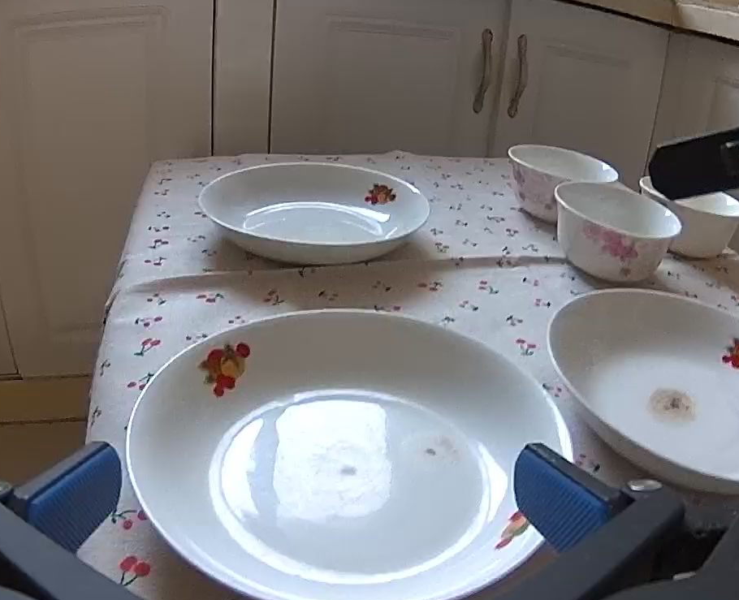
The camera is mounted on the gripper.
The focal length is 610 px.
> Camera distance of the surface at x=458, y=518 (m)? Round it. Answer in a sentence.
From the lens, the surface at x=458, y=518 is about 0.23 m away.
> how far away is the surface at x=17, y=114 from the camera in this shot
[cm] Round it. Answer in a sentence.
In camera coordinates, the surface at x=17, y=114 has a depth of 75 cm.
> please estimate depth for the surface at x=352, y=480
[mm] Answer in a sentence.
From the viewpoint of this photo, the surface at x=352, y=480 is 249 mm away.
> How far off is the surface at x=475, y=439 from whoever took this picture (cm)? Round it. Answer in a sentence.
The surface at x=475, y=439 appears at a camera distance of 27 cm.
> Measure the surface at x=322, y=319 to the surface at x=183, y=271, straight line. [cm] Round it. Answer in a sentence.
The distance separating the surface at x=322, y=319 and the surface at x=183, y=271 is roughly 15 cm.
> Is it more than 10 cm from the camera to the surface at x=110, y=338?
Yes.
